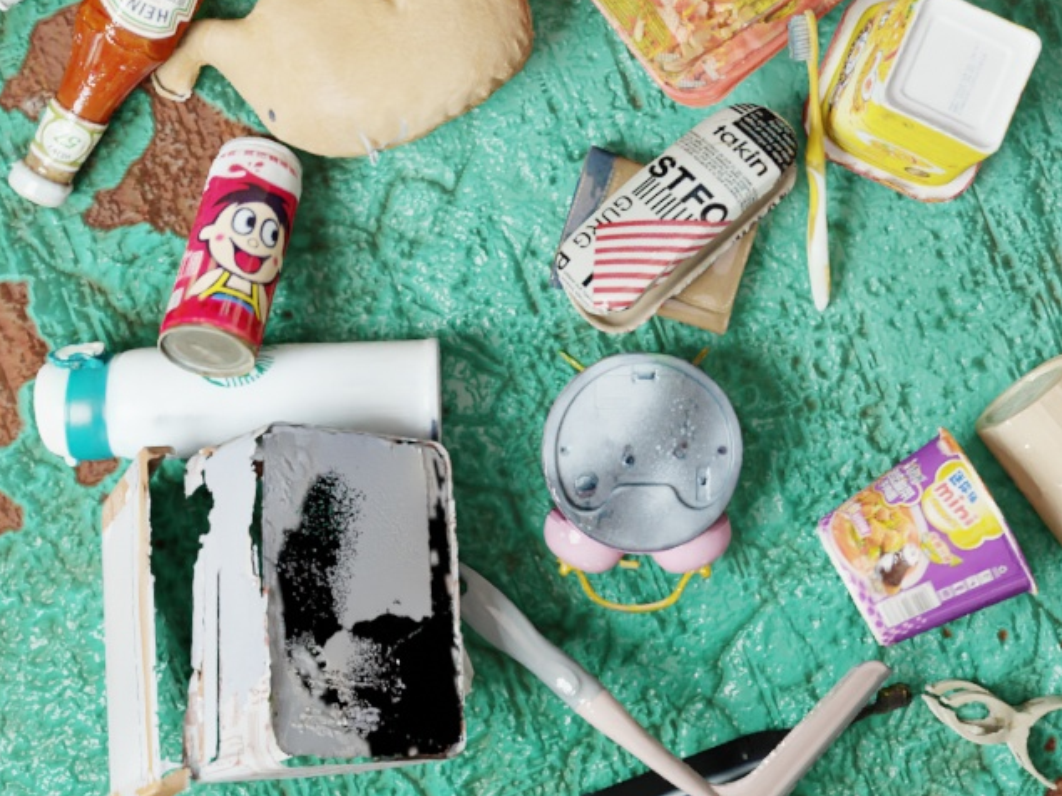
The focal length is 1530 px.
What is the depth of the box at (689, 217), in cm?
90.4
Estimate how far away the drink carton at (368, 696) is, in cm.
89.7
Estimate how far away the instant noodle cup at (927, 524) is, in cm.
91.2
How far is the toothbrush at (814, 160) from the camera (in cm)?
91.9
